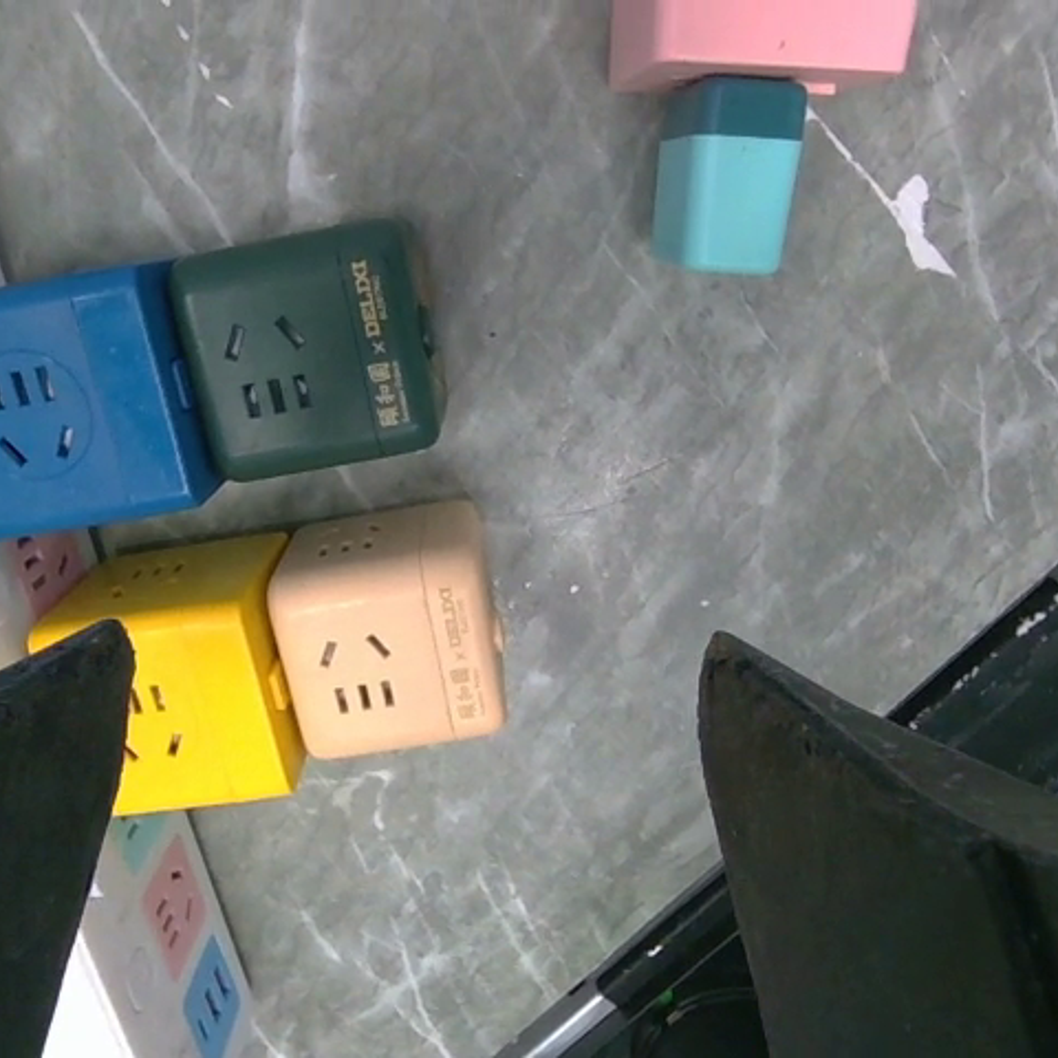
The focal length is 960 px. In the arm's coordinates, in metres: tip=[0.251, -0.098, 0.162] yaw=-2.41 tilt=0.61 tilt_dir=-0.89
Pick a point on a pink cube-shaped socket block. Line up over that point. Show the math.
Pink cube-shaped socket block: at (823, 42)
Going straight down, the gripper lands at: (417, 453)
Offset right in the picture ≈ 0.091 m
Offset up in the picture ≈ 0.107 m
Picture right, in the arm's axes = (cos(yaw), sin(yaw)) = (cos(-2.41), sin(-2.41)) = (-0.744, -0.668)
Picture up, in the arm's axes = (-sin(yaw), cos(yaw)) = (0.668, -0.744)
Move = offset right × picture right + offset up × picture up = 0.091 × (-0.744, -0.668) + 0.107 × (0.668, -0.744) = (0.004, -0.140) m
Target = tip + move = (0.251, -0.098) + (0.004, -0.140) = (0.255, -0.238) m
Length of the move = √(0.004² + (-0.140)²) = 0.140 m
Lined up to begin with (within 0.02 m)? 0.140 ≥ 0.02, so no
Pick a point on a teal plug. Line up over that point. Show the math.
Teal plug: at (739, 115)
Going straight down, the gripper lands at: (417, 453)
Offset right in the picture ≈ 0.076 m
Offset up in the picture ≈ 0.093 m
Picture right, in the arm's axes = (cos(yaw), sin(yaw)) = (cos(-2.41), sin(-2.41)) = (-0.744, -0.668)
Picture up, in the arm's axes = (-sin(yaw), cos(yaw)) = (0.668, -0.744)
Move = offset right × picture right + offset up × picture up = 0.076 × (-0.744, -0.668) + 0.093 × (0.668, -0.744) = (0.006, -0.120) m
Target = tip + move = (0.251, -0.098) + (0.006, -0.120) = (0.257, -0.218) m
Length of the move = √(0.006² + (-0.120)²) = 0.120 m
Lined up to begin with (within 0.02 m)? 0.120 ≥ 0.02, so no
